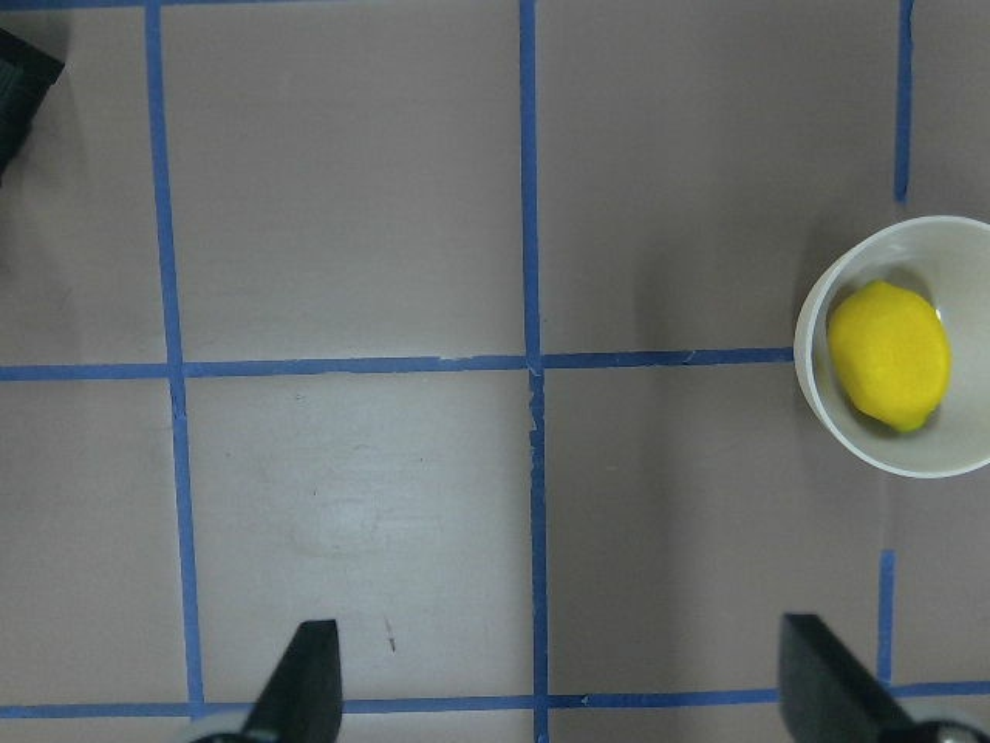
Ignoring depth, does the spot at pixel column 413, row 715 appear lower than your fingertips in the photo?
yes
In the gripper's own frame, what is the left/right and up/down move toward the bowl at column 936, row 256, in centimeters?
25.5 to the right, then 9.8 up
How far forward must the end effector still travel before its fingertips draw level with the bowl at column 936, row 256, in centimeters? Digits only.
29.7
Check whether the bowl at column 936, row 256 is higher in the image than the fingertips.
yes
